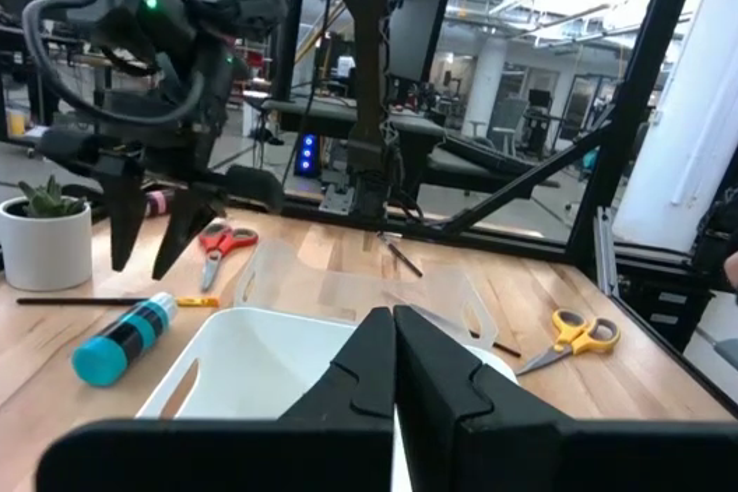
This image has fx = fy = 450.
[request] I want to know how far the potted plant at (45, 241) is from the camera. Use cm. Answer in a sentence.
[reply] The scene depth at the potted plant at (45, 241) is 41.3 cm.
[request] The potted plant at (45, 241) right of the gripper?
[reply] no
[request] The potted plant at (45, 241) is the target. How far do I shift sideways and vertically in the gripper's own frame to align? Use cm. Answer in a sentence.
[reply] To center the potted plant at (45, 241) on the tool axis, the gripper moves 29.4 cm to the left and 8.2 cm down.
